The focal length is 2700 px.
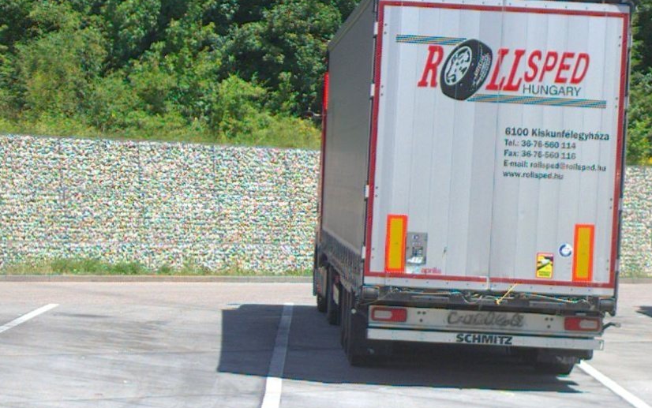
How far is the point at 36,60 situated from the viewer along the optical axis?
5459 cm

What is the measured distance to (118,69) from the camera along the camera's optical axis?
184 ft

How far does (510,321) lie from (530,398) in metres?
1.38

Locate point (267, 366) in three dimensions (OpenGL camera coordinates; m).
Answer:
(-0.61, -1.71, -28.56)

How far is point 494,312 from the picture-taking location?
26.9m

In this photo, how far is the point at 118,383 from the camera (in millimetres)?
25339

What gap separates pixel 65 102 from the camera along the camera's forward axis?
177 ft

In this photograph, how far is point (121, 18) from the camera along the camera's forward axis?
56.7 m

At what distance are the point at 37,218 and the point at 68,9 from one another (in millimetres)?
5635

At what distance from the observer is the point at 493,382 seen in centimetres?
2751

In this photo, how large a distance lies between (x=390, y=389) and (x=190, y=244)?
90.6 feet

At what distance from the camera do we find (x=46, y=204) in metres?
51.1

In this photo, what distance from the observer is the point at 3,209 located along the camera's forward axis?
50313 millimetres

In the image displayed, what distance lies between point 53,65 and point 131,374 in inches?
1119

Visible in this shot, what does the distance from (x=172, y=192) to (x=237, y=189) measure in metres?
1.86

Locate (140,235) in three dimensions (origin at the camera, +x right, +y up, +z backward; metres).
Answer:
(-3.62, -0.61, -52.61)

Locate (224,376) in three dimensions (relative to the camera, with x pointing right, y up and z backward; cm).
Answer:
(-101, -170, -2678)

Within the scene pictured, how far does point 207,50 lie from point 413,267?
31064 millimetres
